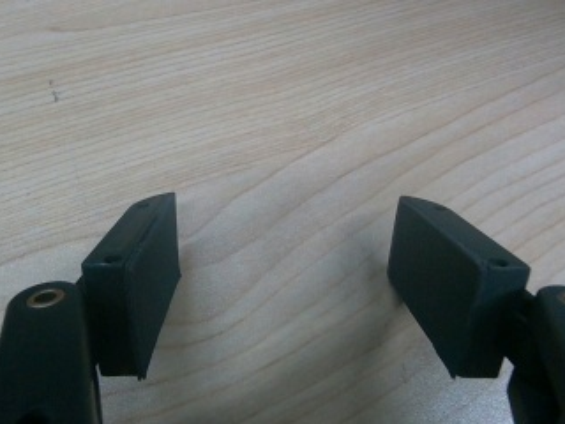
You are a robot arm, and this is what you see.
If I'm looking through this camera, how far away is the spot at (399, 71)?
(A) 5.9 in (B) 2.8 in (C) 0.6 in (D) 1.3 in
A
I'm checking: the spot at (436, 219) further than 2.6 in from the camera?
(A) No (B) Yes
B
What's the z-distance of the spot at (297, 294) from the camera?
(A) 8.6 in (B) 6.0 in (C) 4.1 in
C
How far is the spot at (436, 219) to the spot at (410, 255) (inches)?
0.4 in
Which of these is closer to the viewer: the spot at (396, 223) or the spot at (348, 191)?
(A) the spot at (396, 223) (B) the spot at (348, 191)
A
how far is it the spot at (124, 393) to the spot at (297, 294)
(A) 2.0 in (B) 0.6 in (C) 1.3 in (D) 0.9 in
A
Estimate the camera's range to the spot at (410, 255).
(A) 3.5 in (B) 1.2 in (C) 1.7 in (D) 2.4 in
A
